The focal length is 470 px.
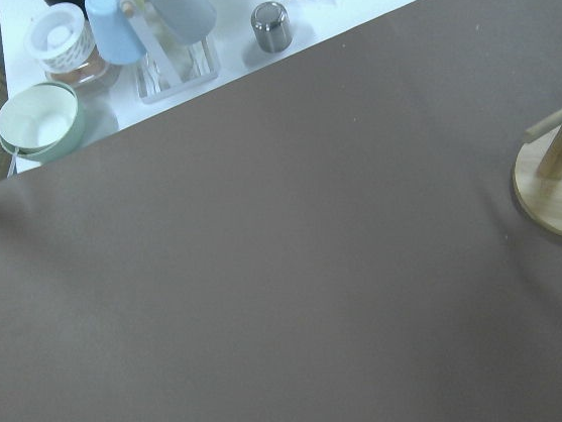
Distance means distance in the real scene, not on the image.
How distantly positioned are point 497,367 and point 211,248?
0.325m

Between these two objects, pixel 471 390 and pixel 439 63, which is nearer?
pixel 471 390

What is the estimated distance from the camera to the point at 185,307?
52.7cm

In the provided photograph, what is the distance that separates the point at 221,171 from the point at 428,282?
0.283 meters

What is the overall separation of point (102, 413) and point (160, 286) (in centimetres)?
14.5

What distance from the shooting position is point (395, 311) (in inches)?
18.53

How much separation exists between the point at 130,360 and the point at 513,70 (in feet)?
1.819

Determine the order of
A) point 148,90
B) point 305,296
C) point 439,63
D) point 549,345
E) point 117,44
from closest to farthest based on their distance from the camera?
1. point 549,345
2. point 305,296
3. point 439,63
4. point 117,44
5. point 148,90

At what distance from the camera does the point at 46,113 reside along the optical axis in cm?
77.3

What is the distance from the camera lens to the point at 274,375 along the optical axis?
0.473 meters

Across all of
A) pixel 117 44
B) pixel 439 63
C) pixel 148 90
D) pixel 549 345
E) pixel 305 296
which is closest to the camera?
pixel 549 345

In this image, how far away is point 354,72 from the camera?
610mm

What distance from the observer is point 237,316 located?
508 millimetres

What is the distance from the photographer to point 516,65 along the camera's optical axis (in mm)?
557

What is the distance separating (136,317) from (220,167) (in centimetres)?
20.6

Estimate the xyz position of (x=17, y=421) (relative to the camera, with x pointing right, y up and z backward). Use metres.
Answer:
(-0.289, -0.231, -0.517)

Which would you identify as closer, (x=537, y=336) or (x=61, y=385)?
(x=537, y=336)

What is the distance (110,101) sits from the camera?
0.791 meters

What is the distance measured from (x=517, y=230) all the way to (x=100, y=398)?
474 mm

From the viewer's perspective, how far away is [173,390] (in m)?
0.491

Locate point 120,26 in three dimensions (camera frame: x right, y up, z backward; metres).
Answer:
(-0.215, 0.248, -0.646)

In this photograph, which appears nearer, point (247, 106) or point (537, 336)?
point (537, 336)

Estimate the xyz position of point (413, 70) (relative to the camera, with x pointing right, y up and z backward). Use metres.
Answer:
(0.166, 0.177, -0.589)
